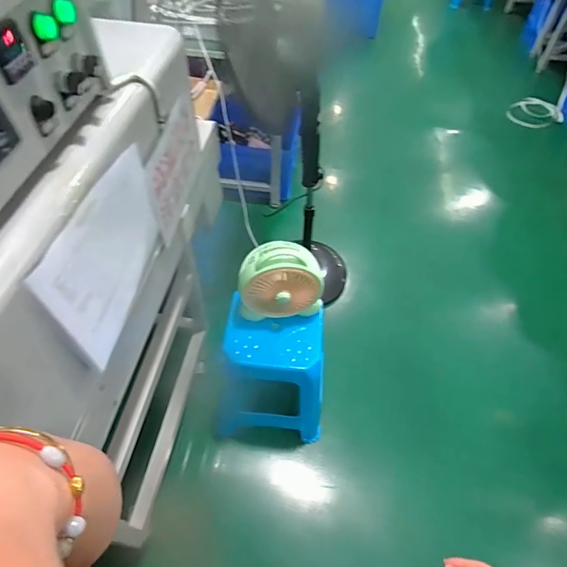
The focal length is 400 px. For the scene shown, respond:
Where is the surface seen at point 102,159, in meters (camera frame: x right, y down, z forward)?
(-0.266, -0.181, 0.590)

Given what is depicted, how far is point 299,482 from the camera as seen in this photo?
1846 millimetres

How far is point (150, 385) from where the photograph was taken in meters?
0.988

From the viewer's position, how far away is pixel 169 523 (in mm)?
1608

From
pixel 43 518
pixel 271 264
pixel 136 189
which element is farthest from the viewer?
pixel 271 264

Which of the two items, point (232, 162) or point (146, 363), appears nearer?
point (146, 363)

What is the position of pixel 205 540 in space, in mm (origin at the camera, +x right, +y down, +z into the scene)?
(-323, 1069, 1676)

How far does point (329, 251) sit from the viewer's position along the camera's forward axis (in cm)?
217.4

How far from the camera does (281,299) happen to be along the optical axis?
3.409 ft

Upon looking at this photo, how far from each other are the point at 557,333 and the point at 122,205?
1.900 metres

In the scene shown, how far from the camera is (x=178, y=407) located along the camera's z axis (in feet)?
4.288

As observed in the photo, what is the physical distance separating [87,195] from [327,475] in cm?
180.0

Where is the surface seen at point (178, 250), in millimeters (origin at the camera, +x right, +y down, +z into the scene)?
(-246, -77, 941)

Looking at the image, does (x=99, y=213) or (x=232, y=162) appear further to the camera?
(x=232, y=162)

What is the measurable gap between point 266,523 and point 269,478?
18.4cm

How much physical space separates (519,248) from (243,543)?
1990mm

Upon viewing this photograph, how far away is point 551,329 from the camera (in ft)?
5.981

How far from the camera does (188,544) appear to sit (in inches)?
64.64

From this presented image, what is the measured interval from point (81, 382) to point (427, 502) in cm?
171.2

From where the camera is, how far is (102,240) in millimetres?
594

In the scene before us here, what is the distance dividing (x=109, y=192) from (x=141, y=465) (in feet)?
2.895

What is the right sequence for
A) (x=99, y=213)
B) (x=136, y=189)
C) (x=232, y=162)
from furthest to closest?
(x=232, y=162) → (x=136, y=189) → (x=99, y=213)

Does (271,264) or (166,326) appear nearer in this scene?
(271,264)
